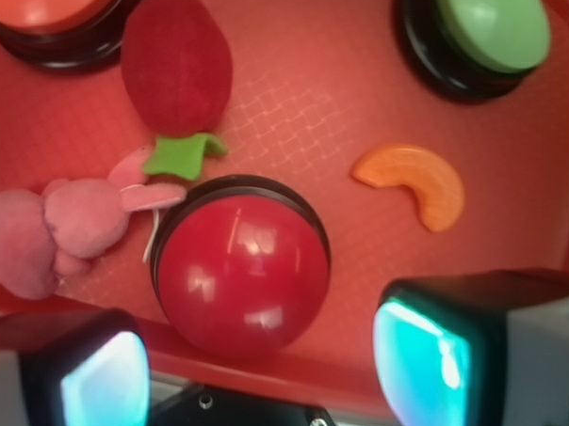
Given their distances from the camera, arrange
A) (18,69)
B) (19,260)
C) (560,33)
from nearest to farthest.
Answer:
(19,260), (18,69), (560,33)

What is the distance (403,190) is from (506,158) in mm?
69

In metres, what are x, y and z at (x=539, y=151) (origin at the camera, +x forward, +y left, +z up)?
(0.184, -0.154, 0.037)

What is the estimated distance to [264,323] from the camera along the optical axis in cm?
12.3

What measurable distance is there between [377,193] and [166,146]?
0.11 m

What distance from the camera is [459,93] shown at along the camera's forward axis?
0.16m

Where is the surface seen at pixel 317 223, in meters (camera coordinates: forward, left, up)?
(0.144, -0.015, -0.005)

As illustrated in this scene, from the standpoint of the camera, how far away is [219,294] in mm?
117

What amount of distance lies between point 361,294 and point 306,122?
3.75 inches

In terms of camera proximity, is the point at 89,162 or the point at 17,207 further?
the point at 89,162

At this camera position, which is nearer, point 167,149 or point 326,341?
point 167,149

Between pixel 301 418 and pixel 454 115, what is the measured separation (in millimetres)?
180

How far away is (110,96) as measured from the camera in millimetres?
140

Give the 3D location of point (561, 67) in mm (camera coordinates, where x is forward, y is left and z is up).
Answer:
(184, -177, 93)

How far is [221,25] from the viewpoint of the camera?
147mm

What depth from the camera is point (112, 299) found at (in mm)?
148

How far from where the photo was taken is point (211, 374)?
0.14 meters

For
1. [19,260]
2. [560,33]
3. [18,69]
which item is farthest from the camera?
[560,33]

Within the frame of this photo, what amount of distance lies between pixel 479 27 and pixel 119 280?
20.8 cm

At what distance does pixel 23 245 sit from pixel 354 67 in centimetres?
16.9

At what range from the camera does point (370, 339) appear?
173mm

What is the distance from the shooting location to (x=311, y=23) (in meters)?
0.15

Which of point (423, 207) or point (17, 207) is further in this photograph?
point (423, 207)
